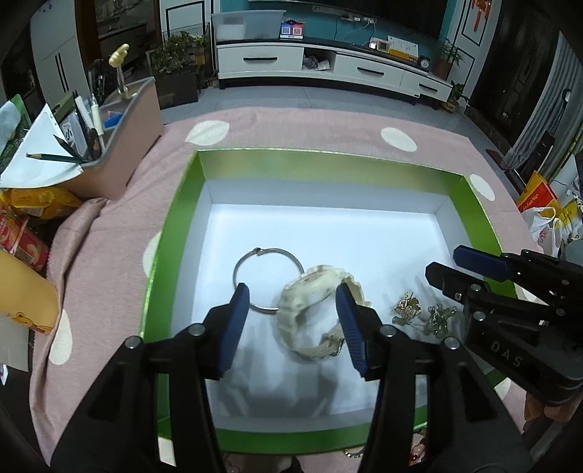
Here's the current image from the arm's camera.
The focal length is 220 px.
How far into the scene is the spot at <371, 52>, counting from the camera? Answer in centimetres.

about 120.8 centimetres

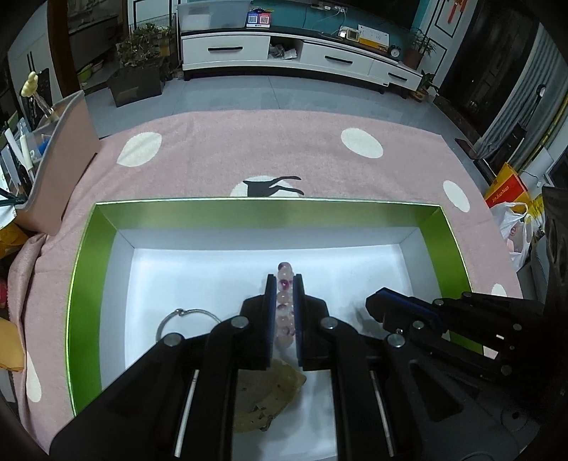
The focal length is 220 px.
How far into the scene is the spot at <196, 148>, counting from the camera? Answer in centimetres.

about 24.5 centimetres

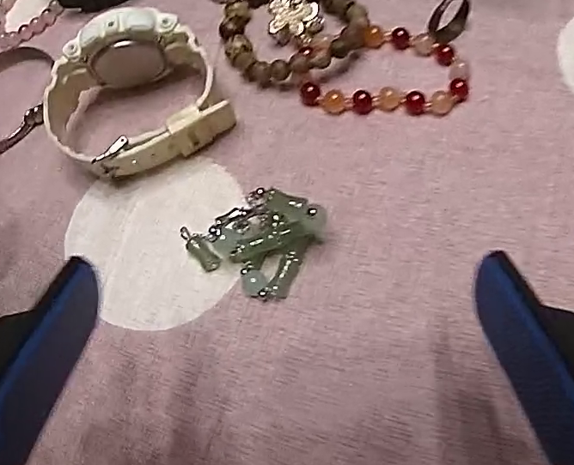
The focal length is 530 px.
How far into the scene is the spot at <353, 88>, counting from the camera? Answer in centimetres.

about 19.3 centimetres

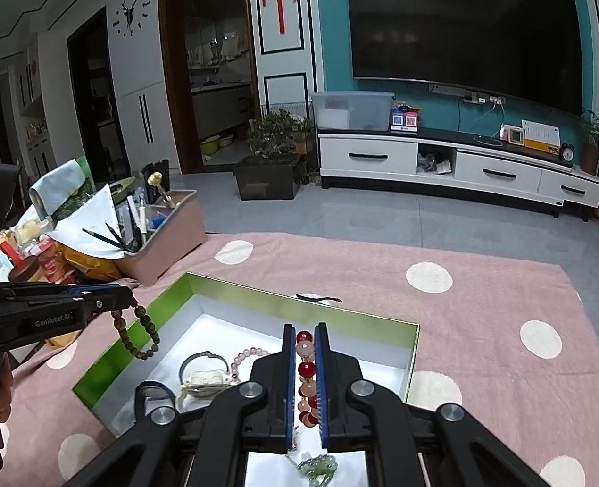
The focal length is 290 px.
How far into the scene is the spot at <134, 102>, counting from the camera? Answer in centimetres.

about 229.6 centimetres

